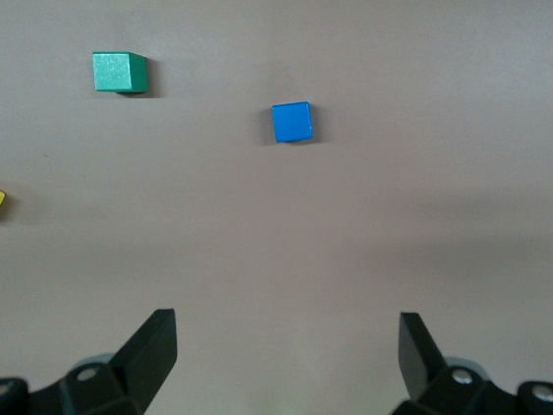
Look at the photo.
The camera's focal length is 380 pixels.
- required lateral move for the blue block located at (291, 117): left
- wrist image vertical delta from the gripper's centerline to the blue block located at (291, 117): up 4.2 in
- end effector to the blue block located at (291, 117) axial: 14.3 in
